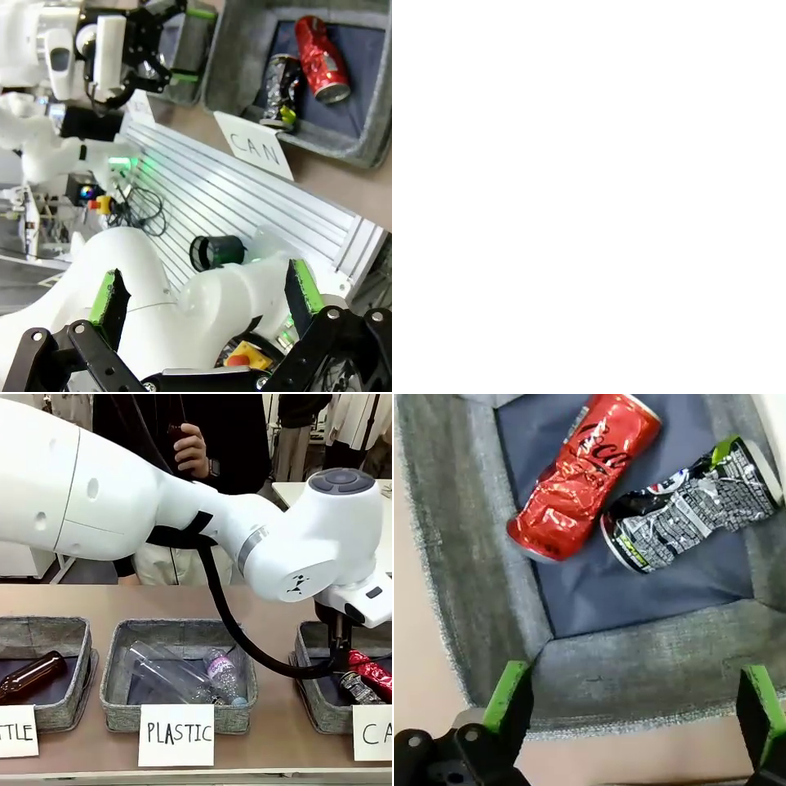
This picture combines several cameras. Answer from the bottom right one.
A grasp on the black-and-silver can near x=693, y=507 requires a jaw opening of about 4 cm.
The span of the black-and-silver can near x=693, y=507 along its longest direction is 11 cm.
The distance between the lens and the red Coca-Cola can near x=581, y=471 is 24 cm.
